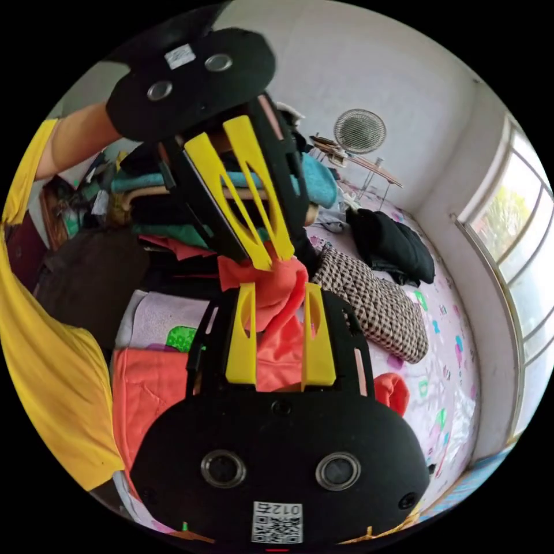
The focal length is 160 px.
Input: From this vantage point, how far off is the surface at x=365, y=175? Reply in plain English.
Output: I'd estimate 104.4 cm.
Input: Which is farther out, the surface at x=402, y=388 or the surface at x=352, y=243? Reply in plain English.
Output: The more distant is the surface at x=352, y=243.
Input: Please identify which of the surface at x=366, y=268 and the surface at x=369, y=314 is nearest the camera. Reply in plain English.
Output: I'd say the surface at x=369, y=314.
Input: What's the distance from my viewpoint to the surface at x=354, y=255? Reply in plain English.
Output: Close to 70.7 cm.
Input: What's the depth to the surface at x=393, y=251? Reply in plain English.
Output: Approximately 62.9 cm.
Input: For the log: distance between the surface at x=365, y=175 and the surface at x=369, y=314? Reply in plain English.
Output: It comes to 122.2 cm.
